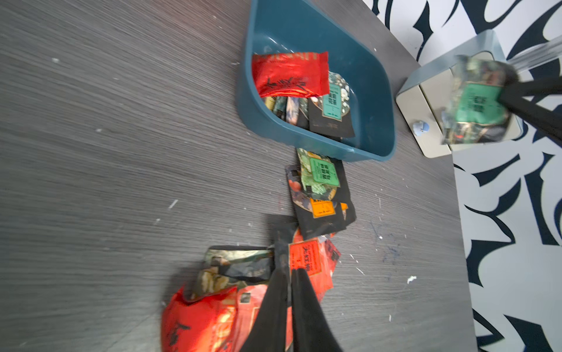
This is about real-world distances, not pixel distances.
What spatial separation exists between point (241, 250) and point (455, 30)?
75.9 centimetres

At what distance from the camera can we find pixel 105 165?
0.160 m

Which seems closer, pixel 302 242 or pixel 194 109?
pixel 194 109

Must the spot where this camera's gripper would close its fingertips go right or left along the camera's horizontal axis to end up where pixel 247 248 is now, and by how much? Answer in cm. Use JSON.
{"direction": "left", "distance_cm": 4.0}

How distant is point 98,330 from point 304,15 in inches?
13.89

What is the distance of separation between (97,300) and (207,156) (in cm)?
13.3

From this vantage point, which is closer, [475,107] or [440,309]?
[475,107]

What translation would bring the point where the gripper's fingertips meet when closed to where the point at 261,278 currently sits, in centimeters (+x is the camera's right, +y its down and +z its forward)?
(-2.4, 5.4, 11.1)

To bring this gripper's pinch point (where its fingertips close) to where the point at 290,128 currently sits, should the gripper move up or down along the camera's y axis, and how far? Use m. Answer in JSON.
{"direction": "up", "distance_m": 0.088}

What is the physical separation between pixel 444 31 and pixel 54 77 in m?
0.798

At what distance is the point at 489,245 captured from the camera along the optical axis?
546mm

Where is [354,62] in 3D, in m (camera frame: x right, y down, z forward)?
(0.112, -0.164, 0.317)

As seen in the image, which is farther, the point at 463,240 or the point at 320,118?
the point at 463,240

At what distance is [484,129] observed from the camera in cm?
20.2

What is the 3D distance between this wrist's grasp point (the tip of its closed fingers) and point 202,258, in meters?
0.123

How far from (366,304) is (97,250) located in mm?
329

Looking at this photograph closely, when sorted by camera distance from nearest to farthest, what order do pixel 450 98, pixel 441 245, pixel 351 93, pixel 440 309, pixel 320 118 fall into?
1. pixel 450 98
2. pixel 320 118
3. pixel 351 93
4. pixel 440 309
5. pixel 441 245

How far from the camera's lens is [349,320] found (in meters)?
0.270

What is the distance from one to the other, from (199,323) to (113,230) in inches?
3.77

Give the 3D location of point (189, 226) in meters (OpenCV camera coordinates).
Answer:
(-0.090, 0.049, 0.185)

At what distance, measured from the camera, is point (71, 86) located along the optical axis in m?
0.157

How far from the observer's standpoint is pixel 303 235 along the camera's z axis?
233mm

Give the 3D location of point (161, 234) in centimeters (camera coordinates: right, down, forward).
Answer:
(-10.8, 5.2, 17.2)

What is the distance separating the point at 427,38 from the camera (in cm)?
56.8

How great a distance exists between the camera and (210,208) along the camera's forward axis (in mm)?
199

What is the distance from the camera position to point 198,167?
0.199 metres

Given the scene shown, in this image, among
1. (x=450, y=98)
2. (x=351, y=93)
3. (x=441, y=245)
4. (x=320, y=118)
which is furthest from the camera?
(x=441, y=245)
